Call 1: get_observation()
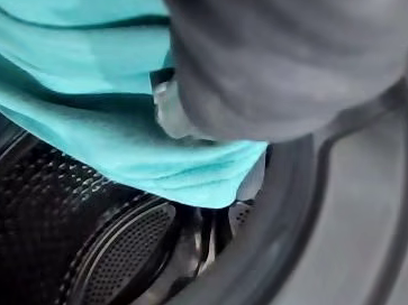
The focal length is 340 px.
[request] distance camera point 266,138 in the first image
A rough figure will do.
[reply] Somewhere near 9 cm.
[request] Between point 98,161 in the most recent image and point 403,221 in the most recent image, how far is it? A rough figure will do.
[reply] approx 11 cm
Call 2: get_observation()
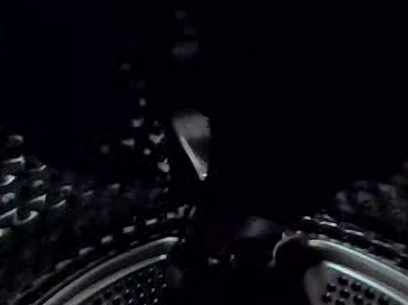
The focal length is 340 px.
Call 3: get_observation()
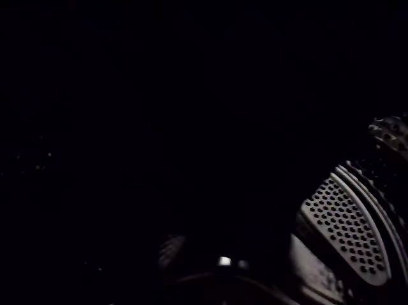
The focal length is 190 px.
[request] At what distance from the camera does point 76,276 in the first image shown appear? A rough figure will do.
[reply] It's about 54 cm away.
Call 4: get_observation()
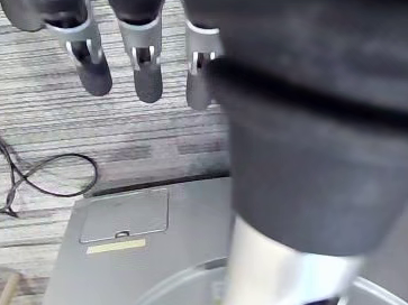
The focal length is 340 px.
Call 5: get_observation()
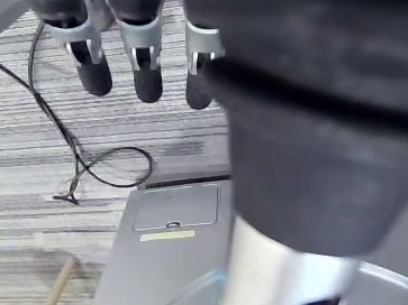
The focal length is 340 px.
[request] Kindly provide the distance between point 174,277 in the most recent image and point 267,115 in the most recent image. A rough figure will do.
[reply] My estimate is 43 cm.
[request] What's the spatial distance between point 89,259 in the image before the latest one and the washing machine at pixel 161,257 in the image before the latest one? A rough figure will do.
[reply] Around 11 cm.
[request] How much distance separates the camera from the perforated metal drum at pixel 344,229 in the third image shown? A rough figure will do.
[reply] 37 cm or so.
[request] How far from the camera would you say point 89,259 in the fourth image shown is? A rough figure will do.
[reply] The camera is 47 cm from point 89,259 in the fourth image shown.
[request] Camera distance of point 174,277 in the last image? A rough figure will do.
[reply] About 45 cm from the camera.
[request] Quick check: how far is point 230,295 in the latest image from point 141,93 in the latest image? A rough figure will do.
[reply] Close to 10 cm.
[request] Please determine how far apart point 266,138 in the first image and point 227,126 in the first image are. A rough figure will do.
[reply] About 1 cm apart.
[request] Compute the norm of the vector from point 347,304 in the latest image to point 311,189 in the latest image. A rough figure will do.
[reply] Best guess: 39 cm.
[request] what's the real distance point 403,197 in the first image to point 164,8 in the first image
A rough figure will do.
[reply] 9 cm
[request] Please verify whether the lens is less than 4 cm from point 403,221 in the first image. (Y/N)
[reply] N
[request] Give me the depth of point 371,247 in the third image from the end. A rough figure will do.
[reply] Approximately 34 cm.
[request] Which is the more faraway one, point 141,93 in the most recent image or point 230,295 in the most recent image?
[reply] I think point 141,93 in the most recent image.
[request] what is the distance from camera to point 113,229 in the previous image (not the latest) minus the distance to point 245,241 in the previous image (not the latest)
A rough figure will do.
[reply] My estimate is 44 cm.
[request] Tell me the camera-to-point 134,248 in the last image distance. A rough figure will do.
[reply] I'd say 51 cm.
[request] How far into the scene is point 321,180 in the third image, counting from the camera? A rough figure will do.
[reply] It's roughly 11 cm from the lens.
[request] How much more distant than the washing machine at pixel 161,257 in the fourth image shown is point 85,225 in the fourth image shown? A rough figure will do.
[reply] by 8 cm
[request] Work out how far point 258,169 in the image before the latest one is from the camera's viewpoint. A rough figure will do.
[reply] I'd say 6 cm.
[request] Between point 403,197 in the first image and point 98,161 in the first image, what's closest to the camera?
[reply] Point 403,197 in the first image is in front.
